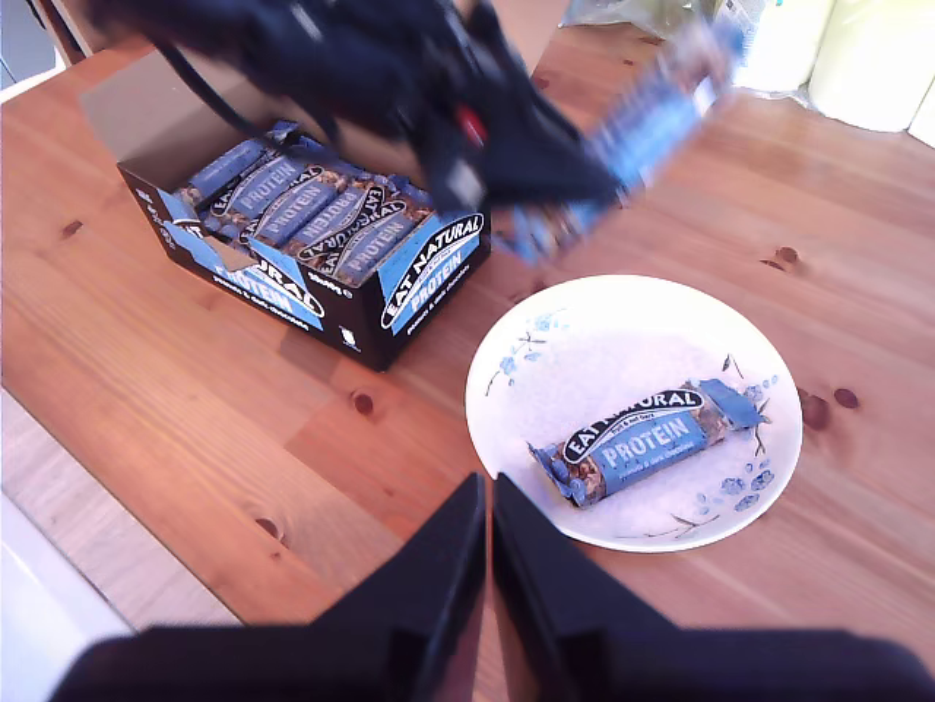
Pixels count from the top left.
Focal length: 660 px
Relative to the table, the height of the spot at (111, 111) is 4.3 inches.
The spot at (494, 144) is 8.6 inches above the table.
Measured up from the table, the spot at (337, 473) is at 0.0 inches.
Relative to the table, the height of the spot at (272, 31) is 10.4 inches.
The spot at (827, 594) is 0.0 inches above the table.
